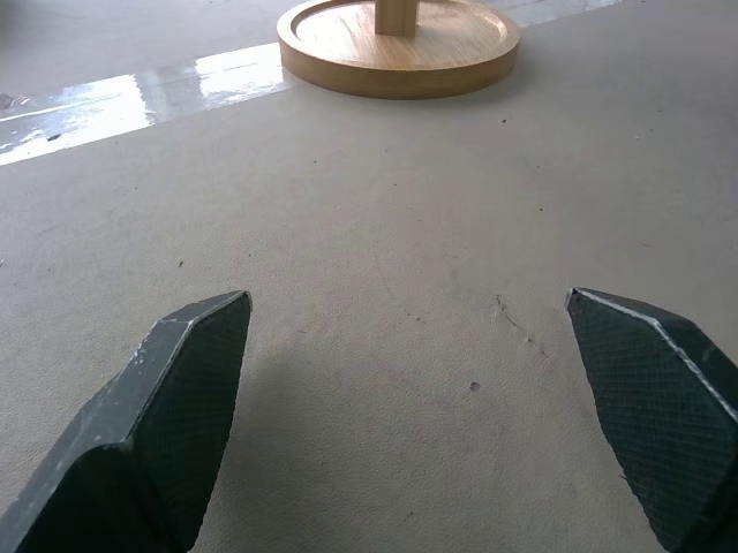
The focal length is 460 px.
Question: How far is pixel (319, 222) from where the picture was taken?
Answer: ~145 mm.

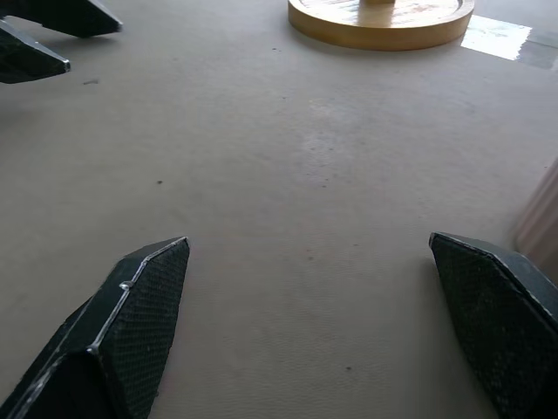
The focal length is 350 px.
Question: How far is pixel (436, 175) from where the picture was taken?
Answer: ~132 mm.

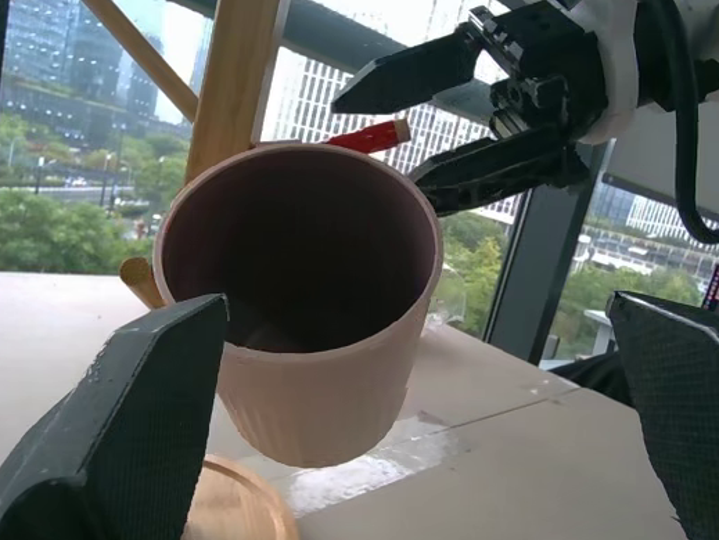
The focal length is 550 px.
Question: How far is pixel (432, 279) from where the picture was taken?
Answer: ~140 mm.

